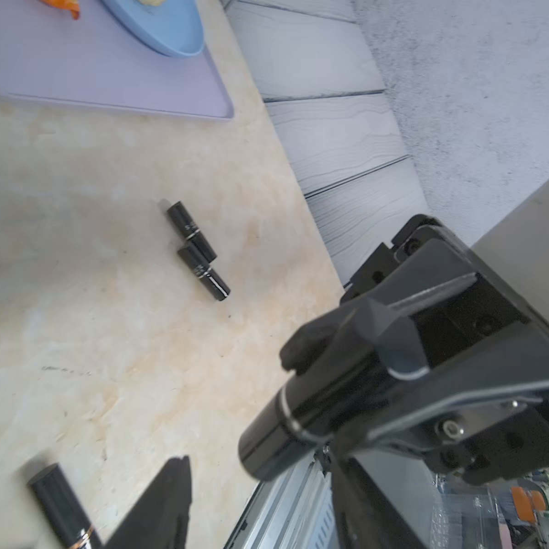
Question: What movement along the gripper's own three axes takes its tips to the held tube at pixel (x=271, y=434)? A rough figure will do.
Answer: right: 6 millimeters, up: 7 millimeters, forward: 5 millimeters

